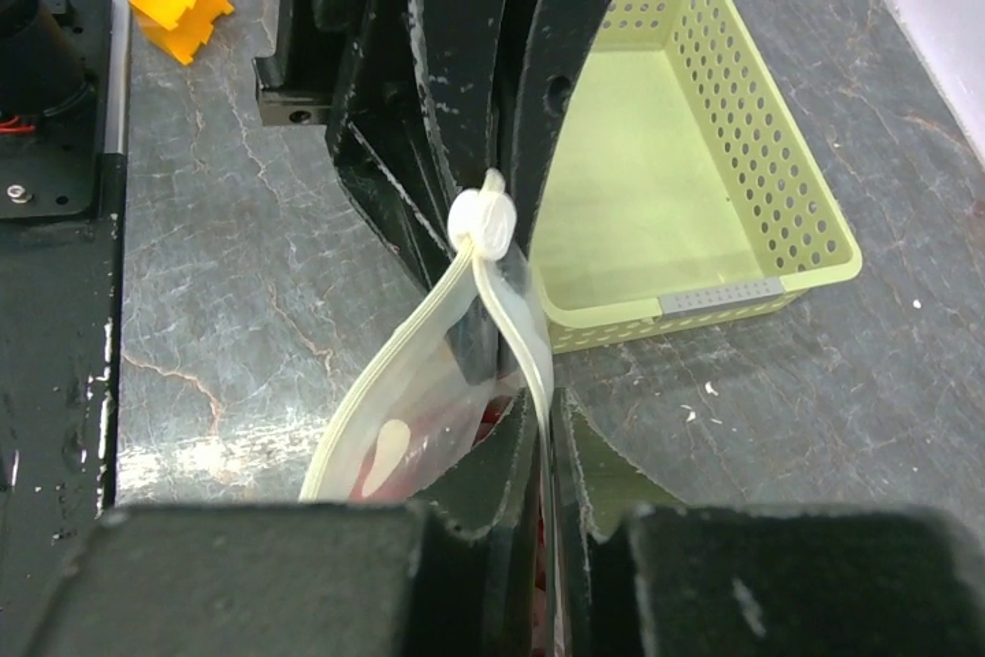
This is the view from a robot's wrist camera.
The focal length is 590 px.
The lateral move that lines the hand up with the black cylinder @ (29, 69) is 30 centimeters left.
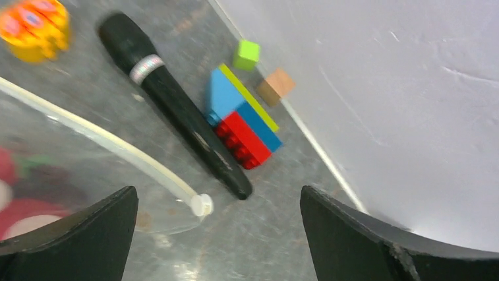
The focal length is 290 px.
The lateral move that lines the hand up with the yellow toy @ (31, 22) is 18 centimeters left.
